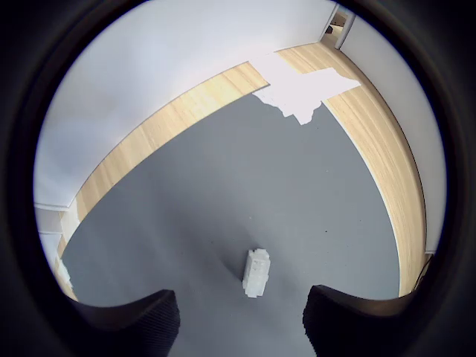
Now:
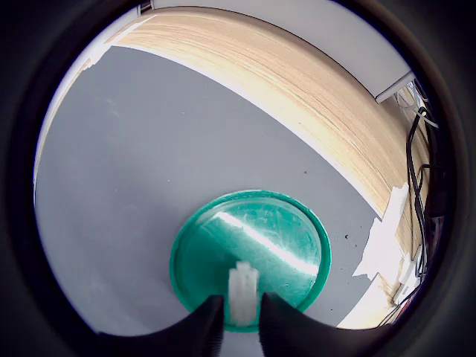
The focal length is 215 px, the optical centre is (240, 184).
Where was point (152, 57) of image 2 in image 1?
[386, 216]
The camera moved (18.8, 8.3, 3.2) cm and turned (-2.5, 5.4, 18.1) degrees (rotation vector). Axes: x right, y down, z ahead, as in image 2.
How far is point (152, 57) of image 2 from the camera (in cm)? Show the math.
Same point in image 1: (386, 216)
Lens distortion: too large to triangulate
Depth ≈ 11.5 cm
